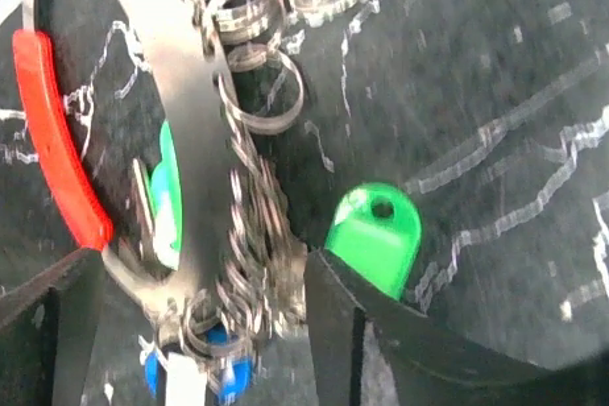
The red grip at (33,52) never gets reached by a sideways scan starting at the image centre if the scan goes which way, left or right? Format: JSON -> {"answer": "right"}
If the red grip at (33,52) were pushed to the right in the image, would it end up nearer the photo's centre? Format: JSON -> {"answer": "yes"}
